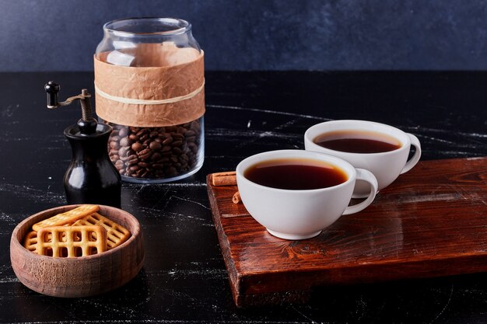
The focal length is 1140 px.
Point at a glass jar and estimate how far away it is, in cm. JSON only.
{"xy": [152, 97], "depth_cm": 115.3}
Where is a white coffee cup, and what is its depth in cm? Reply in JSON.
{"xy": [300, 201], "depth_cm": 94.3}
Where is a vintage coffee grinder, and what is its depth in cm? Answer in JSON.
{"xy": [88, 155], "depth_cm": 106.3}
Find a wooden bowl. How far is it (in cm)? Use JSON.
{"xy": [78, 267], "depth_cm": 92.0}
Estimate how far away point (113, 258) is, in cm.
93.1
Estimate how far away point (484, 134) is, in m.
1.370
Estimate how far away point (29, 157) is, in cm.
127.1
